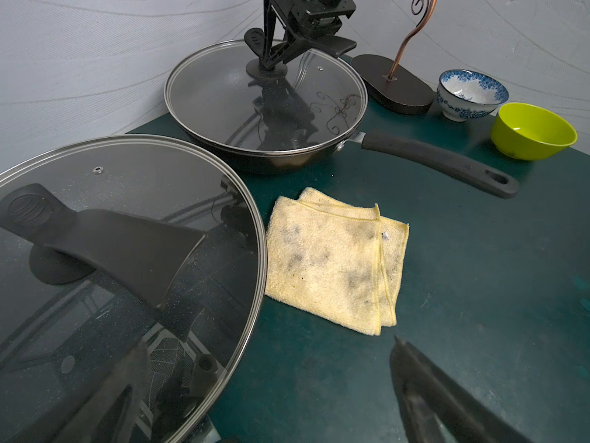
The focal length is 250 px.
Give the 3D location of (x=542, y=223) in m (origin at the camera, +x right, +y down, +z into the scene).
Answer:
(0.352, 0.003, 0.395)

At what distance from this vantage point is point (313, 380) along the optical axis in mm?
246

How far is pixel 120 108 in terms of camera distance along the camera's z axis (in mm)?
377

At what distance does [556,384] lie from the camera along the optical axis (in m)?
0.277

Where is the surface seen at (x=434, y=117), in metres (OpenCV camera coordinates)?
(0.275, -0.195, 0.521)

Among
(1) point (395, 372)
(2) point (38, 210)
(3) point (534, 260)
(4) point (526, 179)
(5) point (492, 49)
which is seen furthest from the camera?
(5) point (492, 49)

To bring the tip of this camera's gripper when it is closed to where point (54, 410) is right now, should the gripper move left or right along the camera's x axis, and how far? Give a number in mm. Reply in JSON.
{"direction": "left", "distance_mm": 53}

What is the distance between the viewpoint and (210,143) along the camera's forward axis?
296mm

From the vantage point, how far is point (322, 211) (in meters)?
0.349

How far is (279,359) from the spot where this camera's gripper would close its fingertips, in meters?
0.175

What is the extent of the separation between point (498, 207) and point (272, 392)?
40.3cm

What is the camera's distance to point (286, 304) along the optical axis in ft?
0.927

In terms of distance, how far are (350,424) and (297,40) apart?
1.162 ft

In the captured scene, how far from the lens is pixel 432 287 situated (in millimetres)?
316

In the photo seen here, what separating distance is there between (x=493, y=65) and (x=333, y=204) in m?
0.468

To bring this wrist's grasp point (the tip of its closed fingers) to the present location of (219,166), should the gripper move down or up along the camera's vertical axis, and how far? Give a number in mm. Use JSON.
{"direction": "up", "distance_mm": 105}

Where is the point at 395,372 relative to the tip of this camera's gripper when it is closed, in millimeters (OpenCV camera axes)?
(47, 4, 1)

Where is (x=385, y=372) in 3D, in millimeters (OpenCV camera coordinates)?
(87, 140, 259)

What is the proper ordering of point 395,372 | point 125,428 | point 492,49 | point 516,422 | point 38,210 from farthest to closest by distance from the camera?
1. point 492,49
2. point 516,422
3. point 38,210
4. point 395,372
5. point 125,428

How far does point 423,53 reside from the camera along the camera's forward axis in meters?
0.581

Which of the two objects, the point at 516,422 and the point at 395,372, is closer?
the point at 395,372

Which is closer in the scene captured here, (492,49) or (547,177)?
(547,177)

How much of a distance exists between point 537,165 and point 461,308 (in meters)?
0.332

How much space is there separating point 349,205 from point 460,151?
256mm

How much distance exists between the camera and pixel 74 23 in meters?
0.285

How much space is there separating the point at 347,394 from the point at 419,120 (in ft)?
1.549

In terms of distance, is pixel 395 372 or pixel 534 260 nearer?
pixel 395 372
